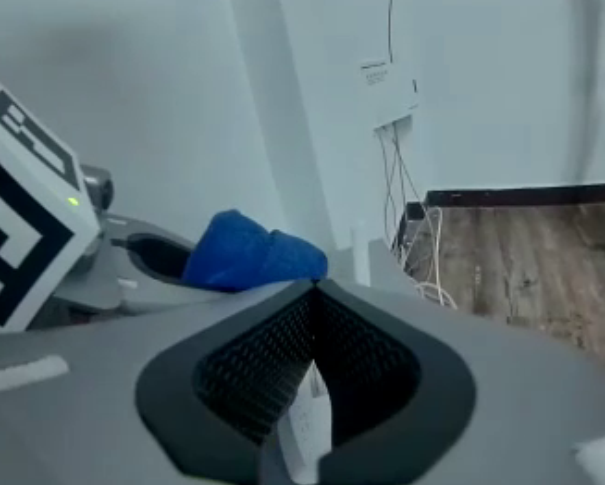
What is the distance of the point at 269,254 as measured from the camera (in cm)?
18.6

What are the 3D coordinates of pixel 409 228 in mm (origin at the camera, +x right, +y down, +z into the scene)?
(437, -42, 1123)

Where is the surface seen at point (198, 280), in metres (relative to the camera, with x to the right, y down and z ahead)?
(-0.064, 0.025, 0.178)

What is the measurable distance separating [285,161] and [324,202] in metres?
0.113

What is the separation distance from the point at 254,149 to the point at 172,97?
19.5 centimetres

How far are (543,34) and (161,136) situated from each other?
1.212m

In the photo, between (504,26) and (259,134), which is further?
(504,26)

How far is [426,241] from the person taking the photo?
1.031 meters

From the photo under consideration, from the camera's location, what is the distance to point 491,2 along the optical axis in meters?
0.612

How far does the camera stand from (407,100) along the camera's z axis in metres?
0.819

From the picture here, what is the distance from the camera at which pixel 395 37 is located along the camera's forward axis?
76.2 centimetres

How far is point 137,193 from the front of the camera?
364mm

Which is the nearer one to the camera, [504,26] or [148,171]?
[148,171]

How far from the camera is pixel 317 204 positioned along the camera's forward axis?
0.566 m

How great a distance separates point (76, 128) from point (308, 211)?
0.432 metres

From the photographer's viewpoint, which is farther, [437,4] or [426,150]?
[426,150]

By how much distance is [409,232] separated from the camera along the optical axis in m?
1.107
